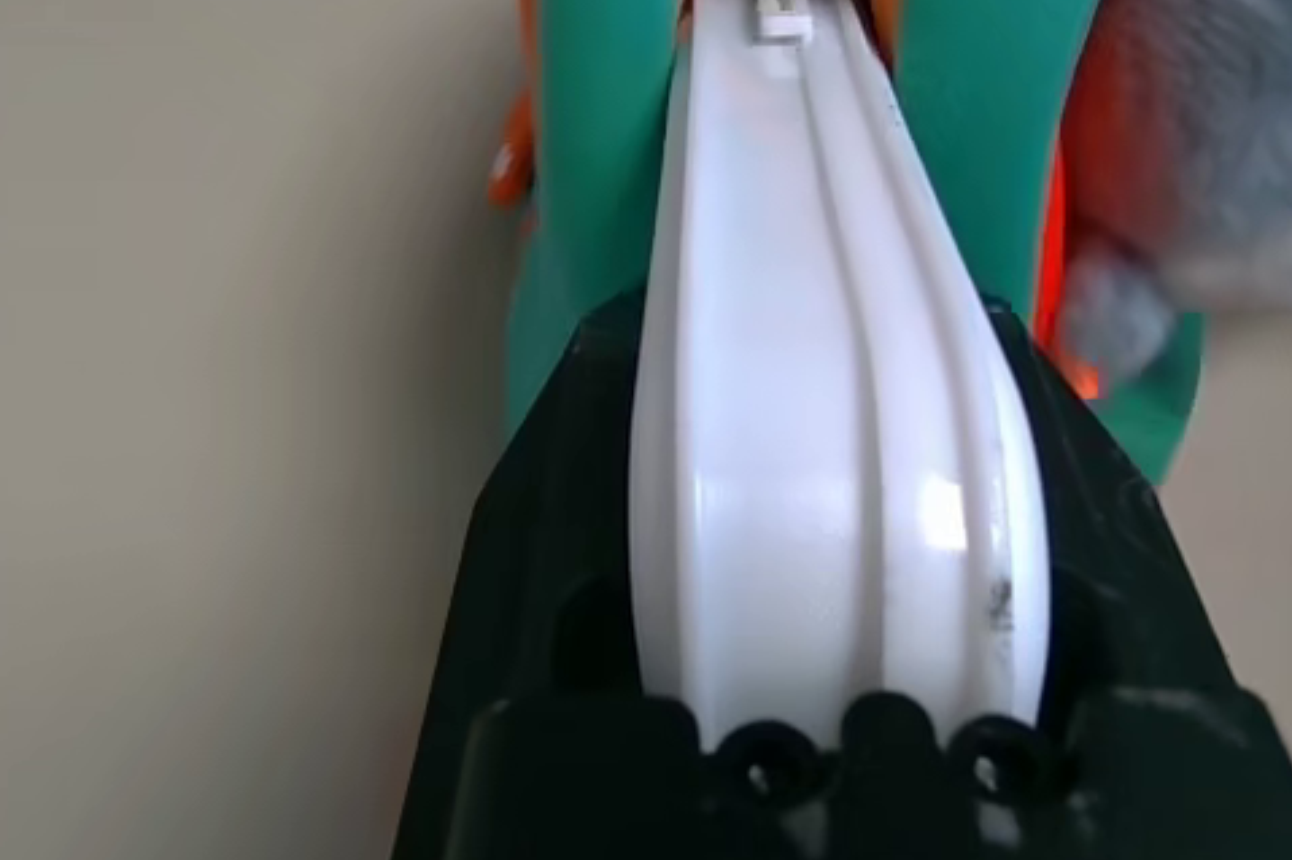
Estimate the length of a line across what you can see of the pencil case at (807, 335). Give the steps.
Physical size ≈ 2.8 cm
Edges: (643, 335), (993, 335)
Size in pixels = 993 − 643 = 350 px
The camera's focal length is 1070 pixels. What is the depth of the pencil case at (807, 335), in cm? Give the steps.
Distance = focal length × physical size / size in pixels = 1070 × 2.8 / 350 = 8.6 cm
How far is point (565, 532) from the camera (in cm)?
8.1
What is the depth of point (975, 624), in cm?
6.9
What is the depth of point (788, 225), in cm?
9.4
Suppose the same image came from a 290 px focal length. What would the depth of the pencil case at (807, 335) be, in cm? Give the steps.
Distance = focal length × physical size / size in pixels = 290 × 2.8 / 350 = 2.3 cm
